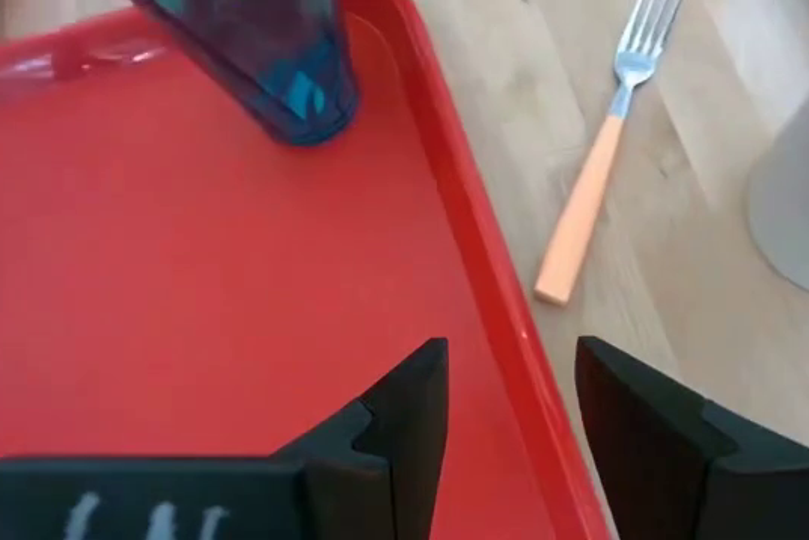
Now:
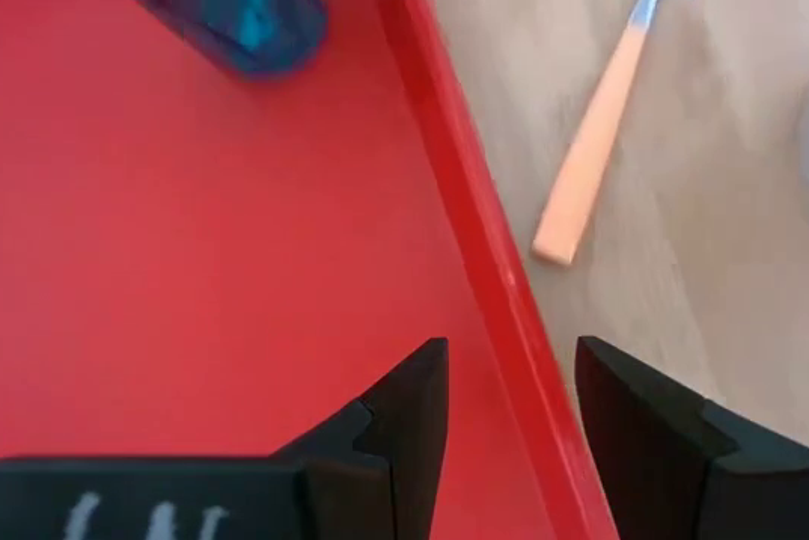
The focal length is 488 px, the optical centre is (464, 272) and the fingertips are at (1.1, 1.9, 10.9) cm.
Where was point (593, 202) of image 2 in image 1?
[584, 253]
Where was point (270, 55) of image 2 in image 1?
[320, 124]
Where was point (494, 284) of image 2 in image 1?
[501, 314]
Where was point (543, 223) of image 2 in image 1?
[542, 271]
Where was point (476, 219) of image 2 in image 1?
[486, 262]
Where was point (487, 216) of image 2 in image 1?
[496, 259]
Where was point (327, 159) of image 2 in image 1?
[358, 212]
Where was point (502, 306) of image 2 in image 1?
[508, 334]
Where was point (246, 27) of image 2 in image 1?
[296, 100]
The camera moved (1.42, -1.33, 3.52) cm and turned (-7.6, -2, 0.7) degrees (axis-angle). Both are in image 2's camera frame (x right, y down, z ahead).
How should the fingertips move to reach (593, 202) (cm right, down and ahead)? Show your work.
Same point in image 1: (584, 253)
Lens distortion: small
Without the rotation = (584, 253) rotated by (7.6, 2, -0.7) degrees = (603, 185)
Shift in y = 185 - 202 = -17 px
Pixels from centre = 185 - 272 = -87 px
Depth = (focal length * move down - pixels from centre * move ahead) / shift = (488 * (-1.33) - (-87) * 3.52) / (-17) = (-649.04 - (-306.24)) / (-17) = -342.8 / (-17) = 20.2 cm
Right of the camera = (x - centre x) * depth / focal length = (593 - 464) * 20.2 / 488 = 5.3 cm
Down from the camera = (y - centre y) * depth / focal length = (202 - 272) * 20.2 / 488 = -2.9 cm
From the fingertips = (right, down, depth) - fingertips = (5.3, -2.9, 20.2) - (1.1, 1.9, 10.9) = (4.2, -4.8, 9.3) cm
Between the fingers? no
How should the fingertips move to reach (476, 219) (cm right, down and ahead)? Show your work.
Same point in image 1: (486, 262)
Lens distortion: small
Without the rotation = (486, 262) rotated by (7.6, 2, -0.7) degrees = (503, 196)
Shift in x = 503 - 476 = 27 px
Pixels from centre = 503 - 464 = 39 px
Depth = (focal length * move right - pixels from centre * move ahead) / shift = (488 * 1.42 - 39 * 3.52) / 27 = (692.96 - 137.28) / 27 = 555.68 / 27 = 20.6 cm
Right of the camera = (x - centre x) * depth / focal length = (476 - 464) * 20.6 / 488 = 0.5 cm
Down from the camera = (y - centre y) * depth / focal length = (219 - 272) * 20.6 / 488 = -2.2 cm
From the fingertips = (right, down, depth) - fingertips = (0.5, -2.2, 20.6) - (1.1, 1.9, 10.9) = (-0.6, -4.1, 9.7) cm
Between the fingers? no
